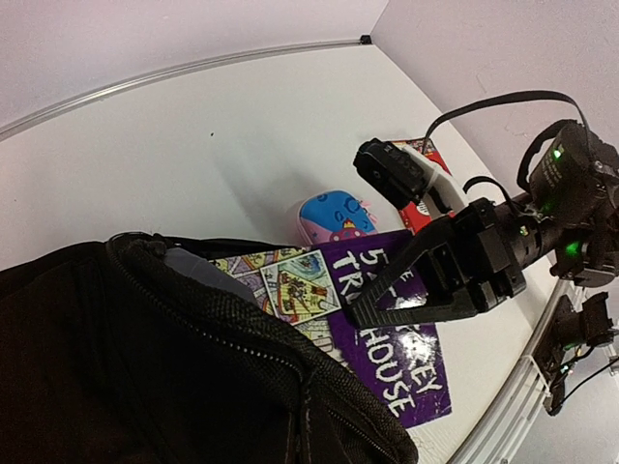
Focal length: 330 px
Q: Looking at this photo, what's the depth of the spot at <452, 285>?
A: Approximately 192 mm
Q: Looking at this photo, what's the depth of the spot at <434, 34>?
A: Approximately 617 mm
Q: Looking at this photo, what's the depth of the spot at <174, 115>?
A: Approximately 440 mm
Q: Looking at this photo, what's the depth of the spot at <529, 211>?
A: Approximately 202 mm
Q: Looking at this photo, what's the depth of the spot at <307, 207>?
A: Approximately 395 mm
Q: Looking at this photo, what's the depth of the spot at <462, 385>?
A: Approximately 392 mm
